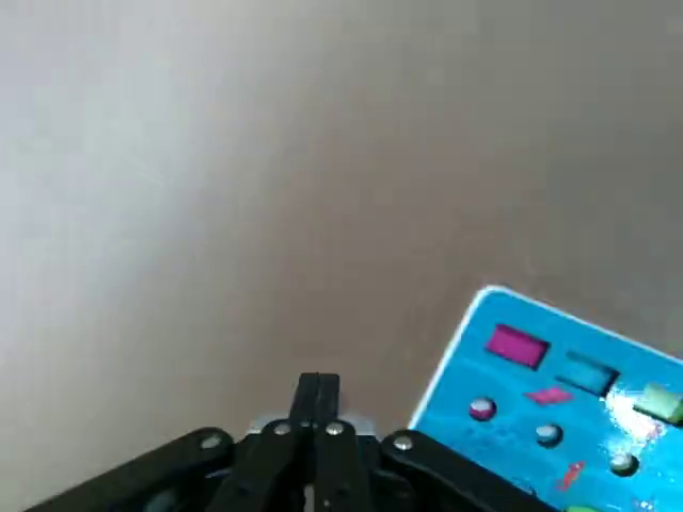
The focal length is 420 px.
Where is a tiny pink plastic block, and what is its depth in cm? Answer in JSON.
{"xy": [523, 349], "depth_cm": 17.9}
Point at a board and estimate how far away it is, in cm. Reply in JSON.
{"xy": [568, 408], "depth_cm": 18.1}
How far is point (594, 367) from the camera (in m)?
0.18
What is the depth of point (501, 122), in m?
0.16
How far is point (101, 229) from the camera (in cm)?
18.2
